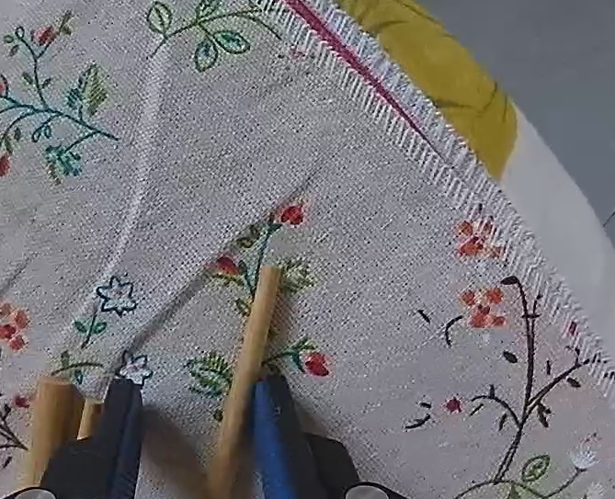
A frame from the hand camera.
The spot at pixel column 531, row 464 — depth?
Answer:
about 12.4cm
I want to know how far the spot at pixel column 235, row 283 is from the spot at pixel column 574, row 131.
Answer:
about 44.8cm
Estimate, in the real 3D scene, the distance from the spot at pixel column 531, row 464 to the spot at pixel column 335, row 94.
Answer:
about 10.0cm
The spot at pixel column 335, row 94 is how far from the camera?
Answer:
about 13.0cm
